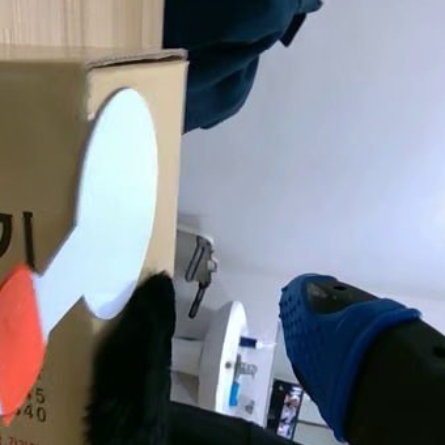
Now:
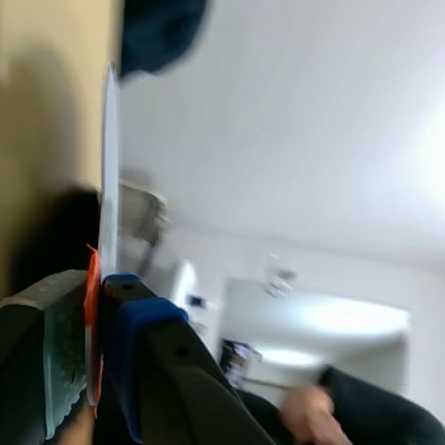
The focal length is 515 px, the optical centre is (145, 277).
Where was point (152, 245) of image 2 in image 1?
[204, 287]
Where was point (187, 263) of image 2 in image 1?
[239, 305]
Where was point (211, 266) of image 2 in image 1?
[261, 306]
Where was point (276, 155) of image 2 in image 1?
[328, 195]
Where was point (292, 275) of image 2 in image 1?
hidden
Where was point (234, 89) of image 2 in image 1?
[284, 133]
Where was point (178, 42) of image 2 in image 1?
[231, 103]
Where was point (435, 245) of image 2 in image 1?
out of view
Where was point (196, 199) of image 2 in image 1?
[248, 241]
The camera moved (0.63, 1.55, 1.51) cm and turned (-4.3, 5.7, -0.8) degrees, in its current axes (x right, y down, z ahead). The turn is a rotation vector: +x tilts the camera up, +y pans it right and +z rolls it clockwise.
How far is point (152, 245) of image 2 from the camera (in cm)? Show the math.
Same point in image 1: (204, 287)
Lens distortion: small
Without the rotation = (204, 287) rotated by (4.3, -5.7, 0.8) degrees = (153, 249)
Shift in y = 249 - 245 = 4 px, too small to triangulate
Estimated depth ≈ 254.6 cm
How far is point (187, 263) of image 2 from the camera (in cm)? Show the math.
Same point in image 1: (239, 305)
Lens distortion: small
Without the rotation = (239, 305) rotated by (4.3, -5.7, 0.8) degrees = (187, 267)
Shift in y = 267 - 263 = 4 px, too small to triangulate
Estimated depth ≈ 232.9 cm
